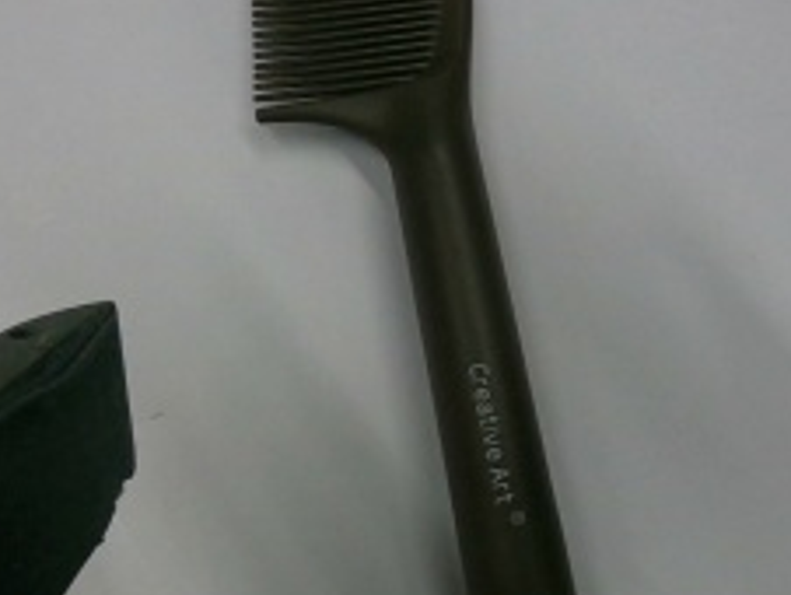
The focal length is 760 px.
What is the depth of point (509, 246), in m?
0.165
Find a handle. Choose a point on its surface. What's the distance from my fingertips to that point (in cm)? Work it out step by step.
Where the fingertips would meet: pixel (492, 340), depth ≈ 11.2 cm
Handle: pixel (519, 579), depth ≈ 12.4 cm
Ahead = object depth - fingertip depth = 12.4 - 11.2 = 1.2 cm
Right of the fingertips ≈ 0.5 cm
Down from the fingertips ≈ 4.0 cm
Distance = sqrt(ahead^2 + right^2 + down^2) = sqrt(1.2^2 + 0.5^2 + 4.0^2) = 4.2 cm
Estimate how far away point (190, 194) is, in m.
0.158
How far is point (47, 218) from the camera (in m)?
0.153
